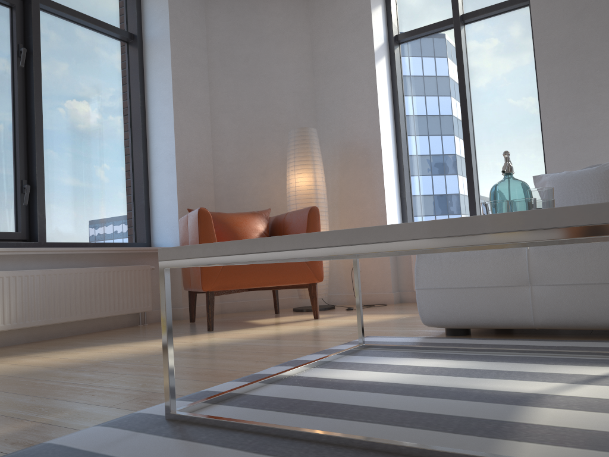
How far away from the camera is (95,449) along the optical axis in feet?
3.71

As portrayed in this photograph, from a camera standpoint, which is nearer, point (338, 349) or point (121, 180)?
point (338, 349)

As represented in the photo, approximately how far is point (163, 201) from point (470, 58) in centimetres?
298

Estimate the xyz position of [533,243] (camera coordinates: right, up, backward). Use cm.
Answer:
(81, -5, -187)

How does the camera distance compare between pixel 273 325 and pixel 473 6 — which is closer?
pixel 273 325

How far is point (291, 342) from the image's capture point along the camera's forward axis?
2.64 meters

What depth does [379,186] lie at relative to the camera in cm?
464

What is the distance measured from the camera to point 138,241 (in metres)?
4.54

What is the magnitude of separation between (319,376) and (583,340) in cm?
119

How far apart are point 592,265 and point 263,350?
1443 mm

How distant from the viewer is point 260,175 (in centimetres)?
486

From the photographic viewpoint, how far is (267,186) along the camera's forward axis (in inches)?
191

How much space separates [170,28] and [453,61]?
251 cm

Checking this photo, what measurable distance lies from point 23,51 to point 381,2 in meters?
3.09

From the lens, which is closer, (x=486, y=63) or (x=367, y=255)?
(x=367, y=255)

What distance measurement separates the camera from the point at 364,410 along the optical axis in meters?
1.30

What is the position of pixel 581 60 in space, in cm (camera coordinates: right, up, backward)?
(199, 121, -380)

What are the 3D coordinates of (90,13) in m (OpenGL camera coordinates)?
(-1.78, 1.78, -4.37)

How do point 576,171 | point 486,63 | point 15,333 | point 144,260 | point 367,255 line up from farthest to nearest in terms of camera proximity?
point 486,63, point 144,260, point 15,333, point 576,171, point 367,255

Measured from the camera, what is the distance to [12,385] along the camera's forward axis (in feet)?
6.49

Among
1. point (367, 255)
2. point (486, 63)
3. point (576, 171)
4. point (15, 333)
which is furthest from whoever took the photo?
point (486, 63)

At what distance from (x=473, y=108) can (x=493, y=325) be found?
2852mm

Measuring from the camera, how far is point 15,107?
12.3ft
